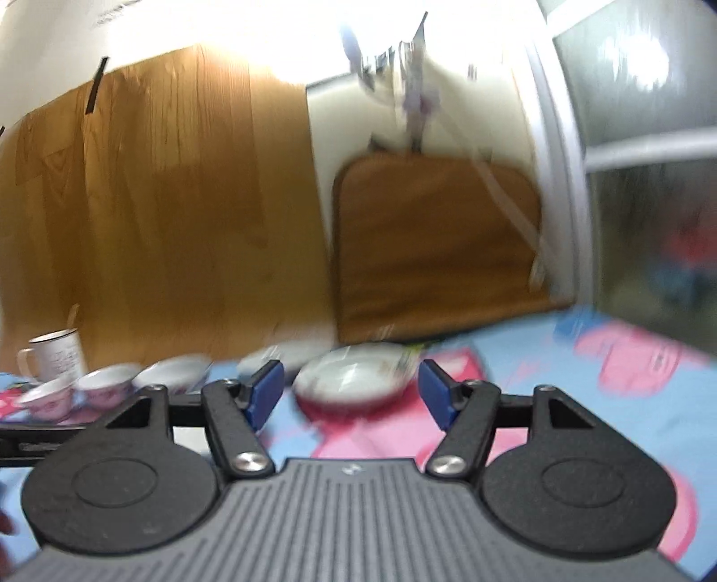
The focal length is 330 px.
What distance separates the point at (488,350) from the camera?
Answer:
Somewhere near 13.6 inches.
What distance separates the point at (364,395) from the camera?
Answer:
Somewhere near 10.1 inches.
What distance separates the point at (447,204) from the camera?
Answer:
Somewhere near 19.4 inches.
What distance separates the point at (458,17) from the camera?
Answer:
Somewhere near 18.5 inches.
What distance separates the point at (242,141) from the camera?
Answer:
Somewhere near 18.0 inches.
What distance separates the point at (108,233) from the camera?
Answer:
Somewhere near 17.9 inches.
